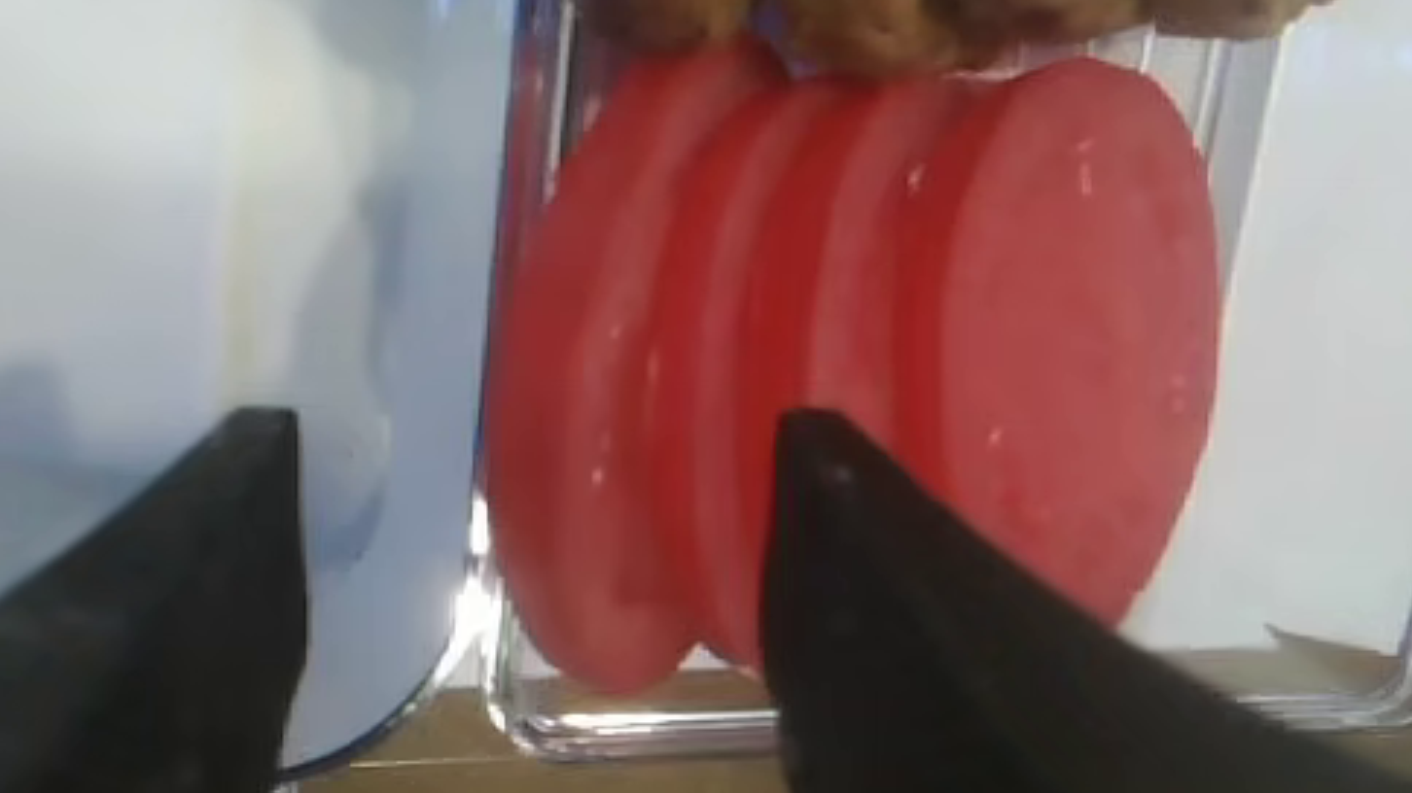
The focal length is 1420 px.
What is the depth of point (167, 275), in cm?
19.3
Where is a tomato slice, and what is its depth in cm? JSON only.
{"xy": [567, 479], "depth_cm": 14.7}
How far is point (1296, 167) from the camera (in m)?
0.231
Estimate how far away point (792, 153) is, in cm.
16.6
